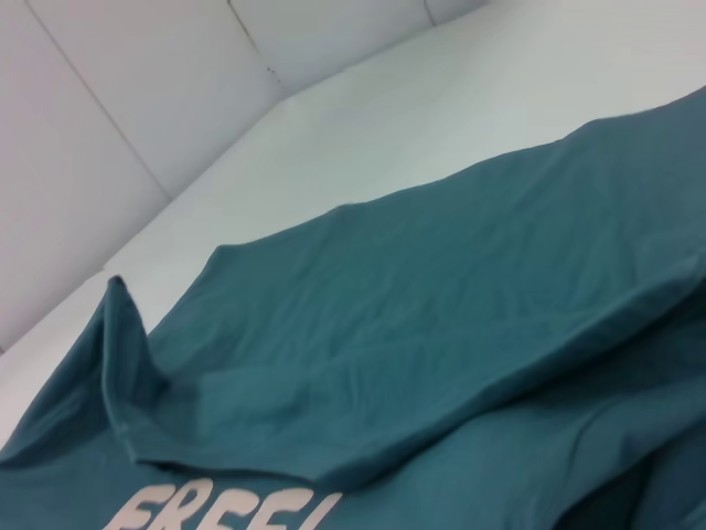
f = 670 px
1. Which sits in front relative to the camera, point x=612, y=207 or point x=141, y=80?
point x=612, y=207
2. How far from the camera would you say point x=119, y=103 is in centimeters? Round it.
about 116 cm
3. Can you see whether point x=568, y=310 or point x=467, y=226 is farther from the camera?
point x=467, y=226
